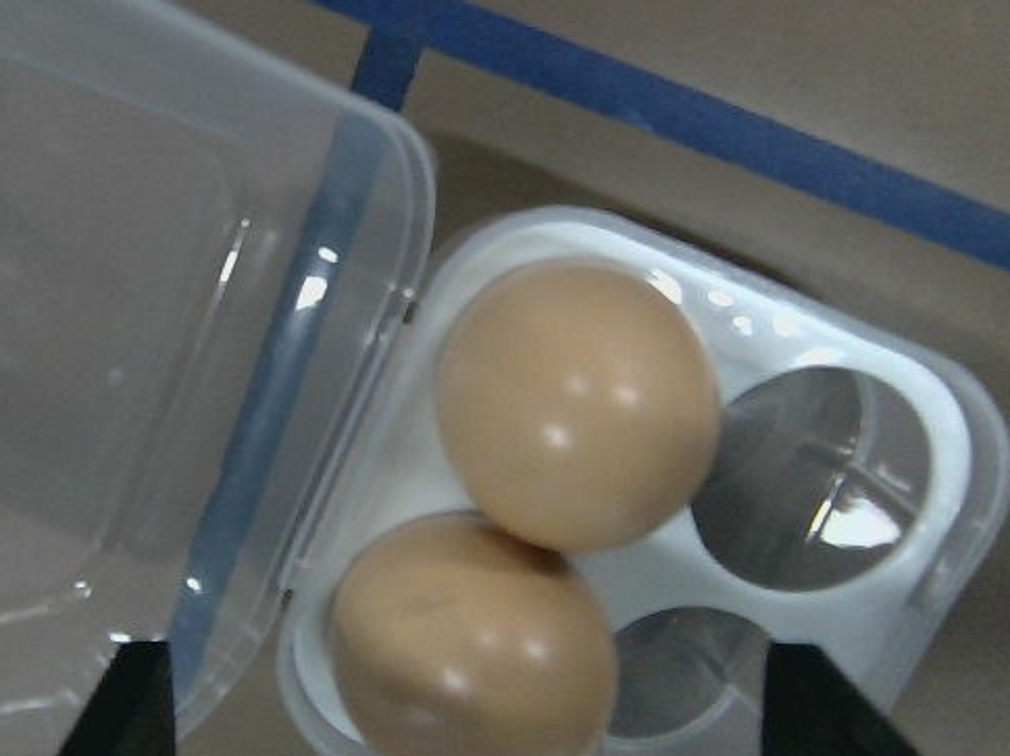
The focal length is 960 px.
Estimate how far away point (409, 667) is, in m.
0.139
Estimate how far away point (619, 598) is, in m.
0.166
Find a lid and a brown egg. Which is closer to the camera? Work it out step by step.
Lid: pixel (57, 269), depth ≈ 17.7 cm
Brown egg: pixel (473, 646), depth ≈ 13.6 cm
Depths: 13.6 < 17.7
Answer: brown egg
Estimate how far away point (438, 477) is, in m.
0.153
